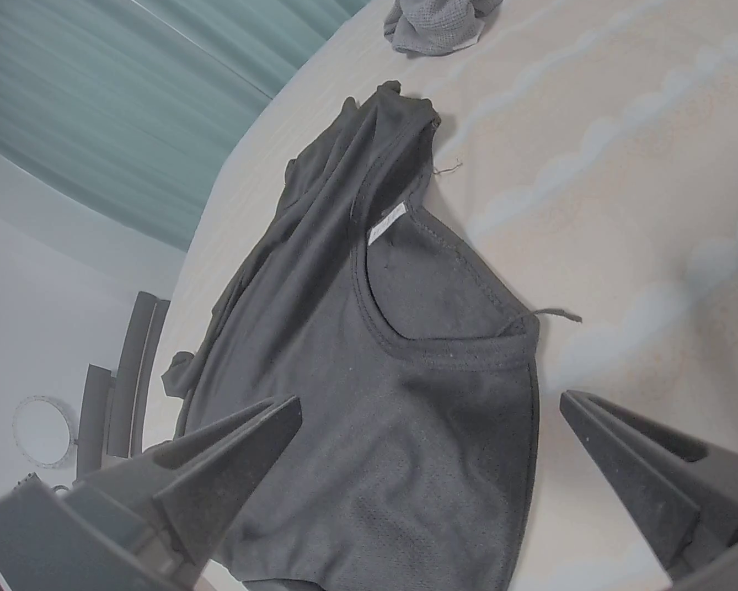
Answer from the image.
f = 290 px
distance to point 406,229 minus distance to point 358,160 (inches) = -2
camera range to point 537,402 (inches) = 4
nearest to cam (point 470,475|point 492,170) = point 470,475
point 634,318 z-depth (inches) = 3
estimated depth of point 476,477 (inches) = 4
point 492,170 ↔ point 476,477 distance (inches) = 6
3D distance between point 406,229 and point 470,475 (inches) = 5
